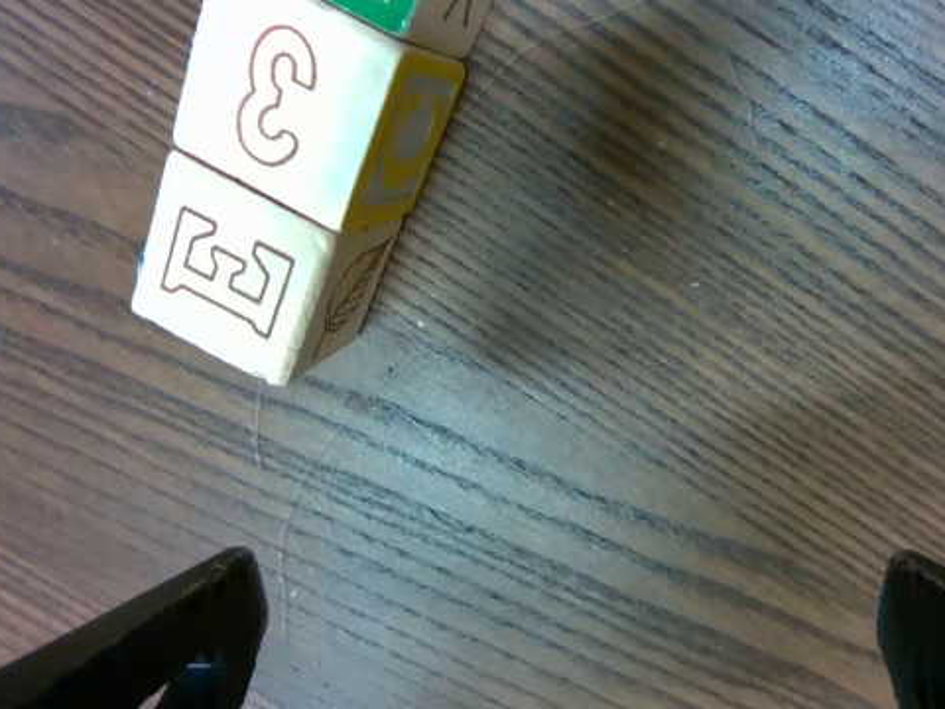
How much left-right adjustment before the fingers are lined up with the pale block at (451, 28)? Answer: Close to 0.019 meters left.
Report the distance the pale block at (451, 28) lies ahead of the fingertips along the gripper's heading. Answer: The pale block at (451, 28): 0.042 meters.
